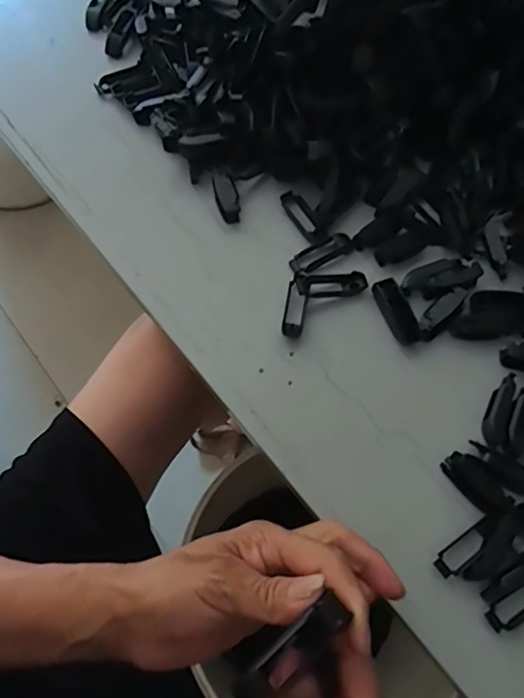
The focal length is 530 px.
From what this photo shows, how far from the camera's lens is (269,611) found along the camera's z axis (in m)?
0.251

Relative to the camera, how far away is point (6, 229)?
110.3 centimetres

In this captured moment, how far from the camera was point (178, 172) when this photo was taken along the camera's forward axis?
47.0 centimetres

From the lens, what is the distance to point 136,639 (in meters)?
0.263

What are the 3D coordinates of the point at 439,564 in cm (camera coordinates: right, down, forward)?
(11.4, 13.8, 33.8)

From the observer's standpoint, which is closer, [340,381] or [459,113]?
[340,381]

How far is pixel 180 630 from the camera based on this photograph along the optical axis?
25.7 cm

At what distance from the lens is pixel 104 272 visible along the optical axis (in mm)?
1022

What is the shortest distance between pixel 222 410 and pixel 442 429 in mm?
241

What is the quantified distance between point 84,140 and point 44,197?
701 millimetres

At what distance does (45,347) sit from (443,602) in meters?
0.871

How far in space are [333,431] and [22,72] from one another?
0.446 metres

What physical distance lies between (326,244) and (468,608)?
27.9cm

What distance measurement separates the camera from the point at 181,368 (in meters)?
0.492

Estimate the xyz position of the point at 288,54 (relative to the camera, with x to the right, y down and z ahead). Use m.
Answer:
(0.022, -0.239, 0.430)

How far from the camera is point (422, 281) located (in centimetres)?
41.3

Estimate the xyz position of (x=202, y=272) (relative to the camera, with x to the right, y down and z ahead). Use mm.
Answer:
(-49, -63, 434)

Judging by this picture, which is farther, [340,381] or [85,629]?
[340,381]

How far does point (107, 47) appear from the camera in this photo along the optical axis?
513 millimetres

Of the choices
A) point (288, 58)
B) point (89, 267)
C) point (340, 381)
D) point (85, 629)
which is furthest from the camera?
point (89, 267)

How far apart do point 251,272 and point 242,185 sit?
8.8 cm

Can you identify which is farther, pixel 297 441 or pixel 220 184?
pixel 220 184

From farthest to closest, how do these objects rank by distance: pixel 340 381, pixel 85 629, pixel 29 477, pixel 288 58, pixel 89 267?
1. pixel 89 267
2. pixel 29 477
3. pixel 288 58
4. pixel 340 381
5. pixel 85 629
